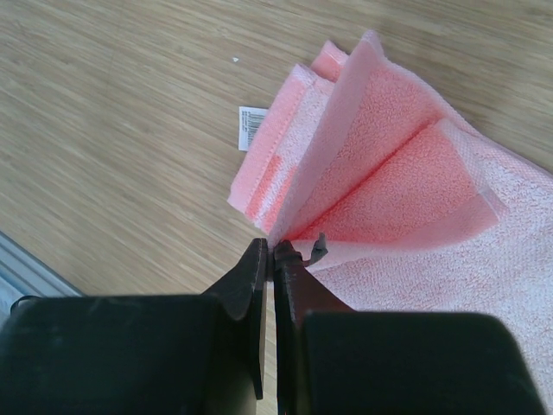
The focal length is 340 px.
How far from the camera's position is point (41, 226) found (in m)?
0.379

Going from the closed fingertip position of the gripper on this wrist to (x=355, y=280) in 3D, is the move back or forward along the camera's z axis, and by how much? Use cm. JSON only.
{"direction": "forward", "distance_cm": 4.0}

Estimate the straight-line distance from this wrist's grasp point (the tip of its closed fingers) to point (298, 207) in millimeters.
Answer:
27

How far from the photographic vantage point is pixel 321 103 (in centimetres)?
19.8

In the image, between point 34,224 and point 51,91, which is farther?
point 34,224

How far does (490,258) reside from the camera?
0.166 metres

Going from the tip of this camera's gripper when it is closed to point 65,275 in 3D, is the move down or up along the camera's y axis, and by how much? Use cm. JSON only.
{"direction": "down", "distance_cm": 6.1}

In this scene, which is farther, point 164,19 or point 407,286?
point 164,19

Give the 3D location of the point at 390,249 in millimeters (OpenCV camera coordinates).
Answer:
(58, 22, 174)

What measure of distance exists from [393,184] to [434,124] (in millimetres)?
34

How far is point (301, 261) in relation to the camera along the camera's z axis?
0.384ft

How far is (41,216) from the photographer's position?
0.373m

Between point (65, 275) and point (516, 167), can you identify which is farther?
point (65, 275)

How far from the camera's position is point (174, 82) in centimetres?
25.0

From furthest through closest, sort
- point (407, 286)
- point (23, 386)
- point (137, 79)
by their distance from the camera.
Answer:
point (137, 79) → point (407, 286) → point (23, 386)

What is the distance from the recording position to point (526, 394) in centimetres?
2.9

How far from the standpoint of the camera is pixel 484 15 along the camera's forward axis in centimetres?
16.3

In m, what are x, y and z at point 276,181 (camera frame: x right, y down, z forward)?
(-0.001, -0.017, 0.225)

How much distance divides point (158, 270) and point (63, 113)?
170 millimetres

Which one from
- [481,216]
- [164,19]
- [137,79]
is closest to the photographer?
[481,216]

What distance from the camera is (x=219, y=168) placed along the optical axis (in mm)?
255

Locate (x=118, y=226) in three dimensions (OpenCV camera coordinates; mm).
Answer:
(-153, 18, 323)

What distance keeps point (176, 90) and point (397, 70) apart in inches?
6.40

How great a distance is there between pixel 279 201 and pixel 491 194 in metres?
0.122

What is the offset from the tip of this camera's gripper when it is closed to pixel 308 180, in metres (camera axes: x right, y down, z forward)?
(0.018, -0.031, 0.013)

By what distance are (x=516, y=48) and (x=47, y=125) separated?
37.6 cm

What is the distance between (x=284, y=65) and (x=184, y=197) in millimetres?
132
